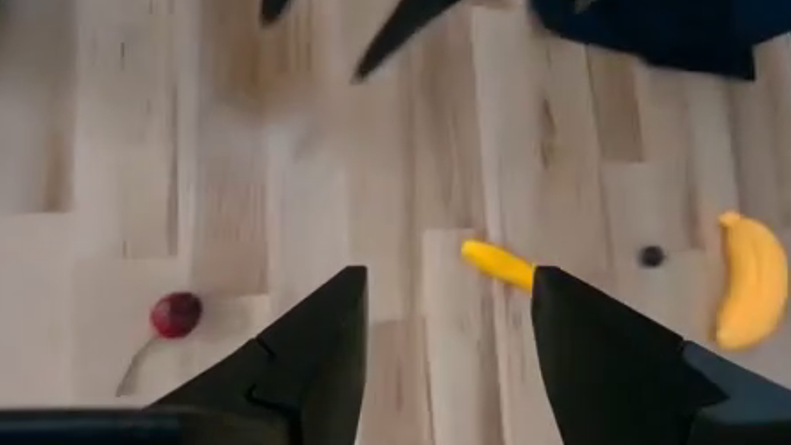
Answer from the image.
To push the red cherry at column 178, row 309 toward the fruit at column 752, row 307, which side of the red cherry at column 178, row 309 does my hand go on, left or right, from the camera's view? -> left
If the picture were rotated 90 degrees to the left, would the red cherry at column 178, row 309 sit below or above the fruit at column 752, row 307? -> below
